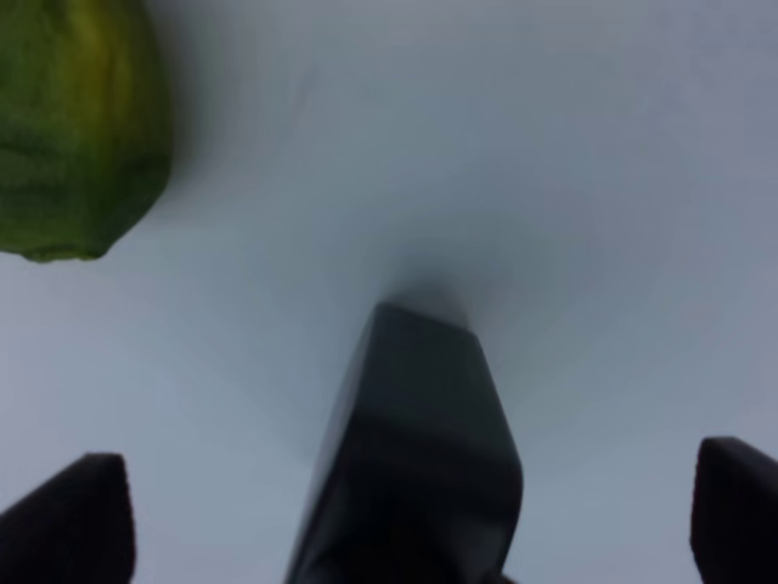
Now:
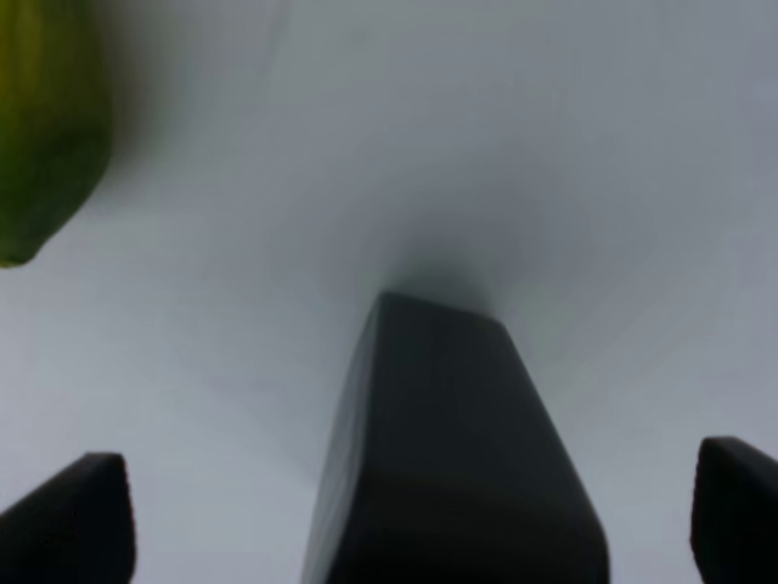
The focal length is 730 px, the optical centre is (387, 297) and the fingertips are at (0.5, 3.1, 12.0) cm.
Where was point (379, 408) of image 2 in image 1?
[367, 383]
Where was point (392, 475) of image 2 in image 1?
[372, 415]
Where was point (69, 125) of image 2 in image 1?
[145, 153]
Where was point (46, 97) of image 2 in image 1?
[129, 132]
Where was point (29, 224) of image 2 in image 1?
[106, 226]
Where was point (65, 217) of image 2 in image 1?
[132, 222]
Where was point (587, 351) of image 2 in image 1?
[551, 362]
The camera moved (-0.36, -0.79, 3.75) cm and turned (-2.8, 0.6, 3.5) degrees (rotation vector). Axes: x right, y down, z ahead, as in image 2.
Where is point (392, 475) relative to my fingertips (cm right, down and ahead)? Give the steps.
Same point in image 1: (372, 415)
Lens distortion: small
Corrected for the turn = (372, 415) rotated by (2.8, -0.6, -3.5) degrees = (371, 380)
Parallax in y = 380 − 475 = -95 px
Pixels from centre = 380 − 297 = 83 px
Depth = (focal length × move down − pixels from centre × move ahead) / parallax = (730 × (-0.79) − 83 × 3.75) / (-95) = (-576.7 − 311.25) / (-95) = -887.95 / (-95) = 9.3 cm
Right of the camera = (x − centre x) × depth / focal length = (392 − 387) × 9.3 / 730 = 0.1 cm
Down from the camera = (y − centre y) × depth / focal length = (475 − 297) × 9.3 / 730 = 2.3 cm
From the fingertips = (right, down, depth) − fingertips = (0.1, 2.3, 9.3) − (0.5, 3.1, 12.0) = (-0.4, -0.8, -2.7) cm
Between the fingers? maybe
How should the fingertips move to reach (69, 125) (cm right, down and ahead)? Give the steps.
Same point in image 1: (145, 153)
Lens distortion: small
Corrected for the turn = (145, 153) rotated by (2.8, -0.6, -3.5) degrees = (124, 131)
Parallax in x = 124 − 69 = 55 px
Pixels from centre = 124 − 387 = -263 px
Depth = (focal length × move right − pixels from centre × move ahead) / parallax = (730 × (-0.36) − (-263) × 3.75) / 55 = (-262.8 − (-986.25)) / 55 = 723.45 / 55 = 13.2 cm
Right of the camera = (x − centre x) × depth / focal length = (69 − 387) × 13.2 / 730 = -5.8 cm
Down from the camera = (y − centre y) × depth / focal length = (125 − 297) × 13.2 / 730 = -3.1 cm
From the fingertips = (right, down, depth) − fingertips = (-5.8, -3.1, 13.2) − (0.5, 3.1, 12.0) = (-6.3, -6.2, 1.2) cm
Between the fingers? no
